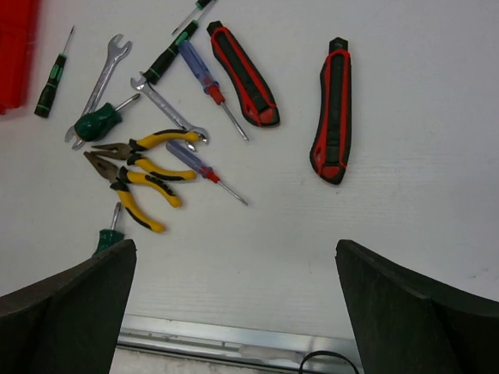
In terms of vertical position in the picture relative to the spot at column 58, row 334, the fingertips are further up.
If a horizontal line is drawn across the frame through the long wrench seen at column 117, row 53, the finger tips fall below it.
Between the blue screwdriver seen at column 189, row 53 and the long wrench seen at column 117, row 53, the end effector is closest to the blue screwdriver.
